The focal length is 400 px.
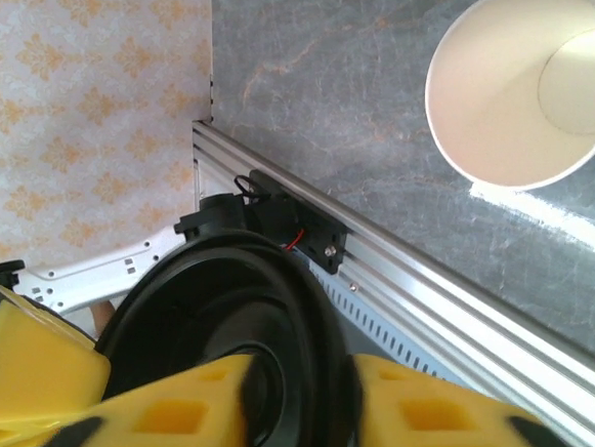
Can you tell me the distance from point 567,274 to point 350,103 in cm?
24.5

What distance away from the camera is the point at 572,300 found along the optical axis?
280 mm

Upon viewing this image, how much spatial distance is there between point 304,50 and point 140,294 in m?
0.380

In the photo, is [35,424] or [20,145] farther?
[20,145]

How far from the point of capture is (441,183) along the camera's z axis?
343 mm

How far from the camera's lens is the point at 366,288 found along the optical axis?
457 millimetres

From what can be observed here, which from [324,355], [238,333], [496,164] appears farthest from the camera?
[496,164]

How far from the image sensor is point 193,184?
787 mm

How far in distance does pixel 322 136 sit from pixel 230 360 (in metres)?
0.393

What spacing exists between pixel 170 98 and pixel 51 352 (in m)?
0.643

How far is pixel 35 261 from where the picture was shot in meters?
0.672

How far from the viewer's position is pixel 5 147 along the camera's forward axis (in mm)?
576

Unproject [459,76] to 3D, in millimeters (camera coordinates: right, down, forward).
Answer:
(86, -78, 210)

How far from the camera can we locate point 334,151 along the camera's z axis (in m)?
0.444

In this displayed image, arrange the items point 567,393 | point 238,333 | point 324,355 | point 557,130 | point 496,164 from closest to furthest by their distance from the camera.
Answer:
point 324,355 → point 238,333 → point 496,164 → point 557,130 → point 567,393

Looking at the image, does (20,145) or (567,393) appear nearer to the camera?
(567,393)

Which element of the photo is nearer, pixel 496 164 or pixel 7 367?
pixel 7 367

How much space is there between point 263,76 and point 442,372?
40.7 centimetres

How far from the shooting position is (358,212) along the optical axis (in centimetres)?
43.7

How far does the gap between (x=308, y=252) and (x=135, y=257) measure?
0.205 meters

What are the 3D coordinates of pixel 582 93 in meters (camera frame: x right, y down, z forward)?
(0.174, -0.079, 0.240)

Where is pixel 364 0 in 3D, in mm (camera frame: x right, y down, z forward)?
(61, -203, 361)

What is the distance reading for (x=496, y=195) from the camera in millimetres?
307
